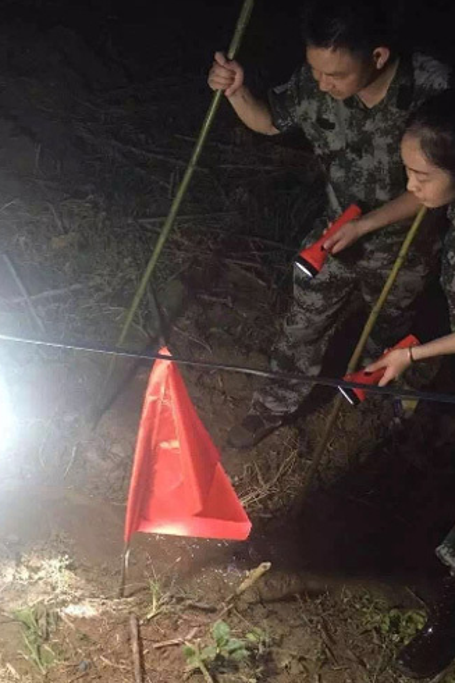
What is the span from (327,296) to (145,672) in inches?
93.2

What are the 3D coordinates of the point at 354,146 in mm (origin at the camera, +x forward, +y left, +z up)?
(4160, -702, 1079)

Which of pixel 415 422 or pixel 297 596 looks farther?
pixel 415 422

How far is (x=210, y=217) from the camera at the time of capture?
22.9 ft

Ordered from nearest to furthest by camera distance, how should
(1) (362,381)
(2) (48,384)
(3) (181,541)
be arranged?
(1) (362,381) → (3) (181,541) → (2) (48,384)

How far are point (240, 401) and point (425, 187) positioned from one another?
2597mm

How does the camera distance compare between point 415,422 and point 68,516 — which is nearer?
point 68,516

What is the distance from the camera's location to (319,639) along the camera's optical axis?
402cm

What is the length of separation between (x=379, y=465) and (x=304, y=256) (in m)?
1.84

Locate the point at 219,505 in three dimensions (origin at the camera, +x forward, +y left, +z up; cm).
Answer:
(380, 4, -84)

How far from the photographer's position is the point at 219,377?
5.56 metres

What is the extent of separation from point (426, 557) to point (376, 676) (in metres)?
0.95

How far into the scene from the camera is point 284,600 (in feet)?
13.8

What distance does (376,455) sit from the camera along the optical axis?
5262 mm

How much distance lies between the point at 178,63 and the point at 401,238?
579 centimetres

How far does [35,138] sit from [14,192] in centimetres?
91

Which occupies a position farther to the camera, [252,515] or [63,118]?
[63,118]

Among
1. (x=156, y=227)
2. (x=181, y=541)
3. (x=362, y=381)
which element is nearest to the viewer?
(x=362, y=381)

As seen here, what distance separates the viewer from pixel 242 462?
5009mm

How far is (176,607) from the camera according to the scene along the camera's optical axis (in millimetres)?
3995

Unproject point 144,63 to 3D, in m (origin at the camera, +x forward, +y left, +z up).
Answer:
(9.02, 0.99, 3.31)

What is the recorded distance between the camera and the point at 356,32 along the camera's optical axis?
3479mm

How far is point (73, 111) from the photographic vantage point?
7.90m
